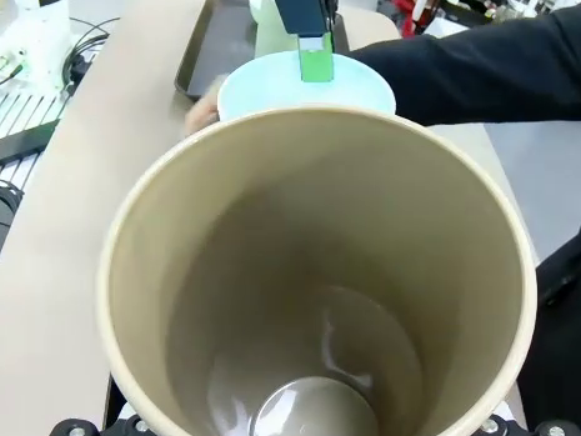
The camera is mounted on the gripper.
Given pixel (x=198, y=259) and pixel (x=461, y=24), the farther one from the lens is pixel (x=461, y=24).
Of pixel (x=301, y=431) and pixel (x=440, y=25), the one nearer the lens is pixel (x=301, y=431).
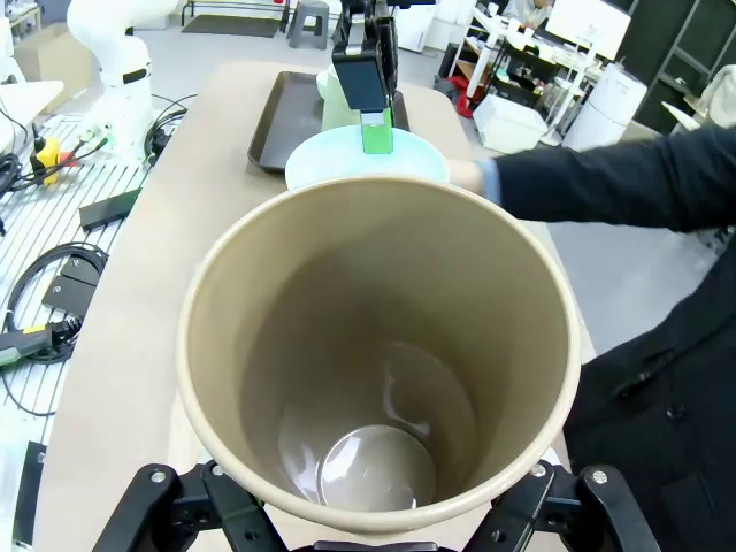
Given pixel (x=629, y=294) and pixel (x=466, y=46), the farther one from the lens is pixel (x=466, y=46).
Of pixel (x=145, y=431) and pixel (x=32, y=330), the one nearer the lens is pixel (x=145, y=431).
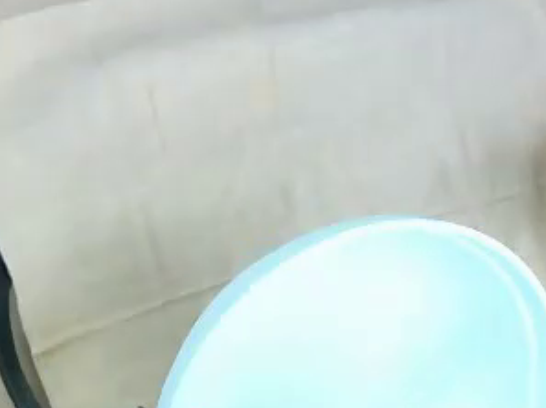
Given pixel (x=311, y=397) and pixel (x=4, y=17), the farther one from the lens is pixel (x=4, y=17).
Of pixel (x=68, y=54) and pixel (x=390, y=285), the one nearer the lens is pixel (x=390, y=285).
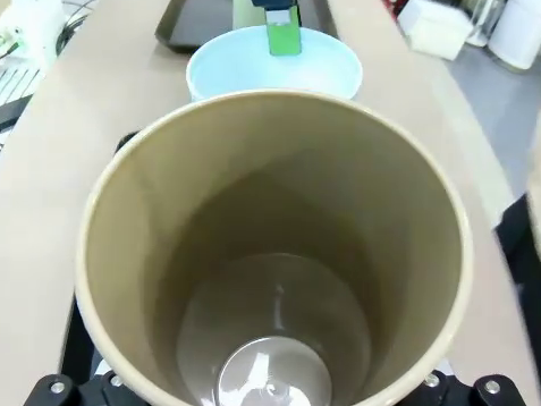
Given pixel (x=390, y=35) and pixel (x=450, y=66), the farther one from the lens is pixel (x=450, y=66).
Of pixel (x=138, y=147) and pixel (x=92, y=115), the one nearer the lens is pixel (x=138, y=147).
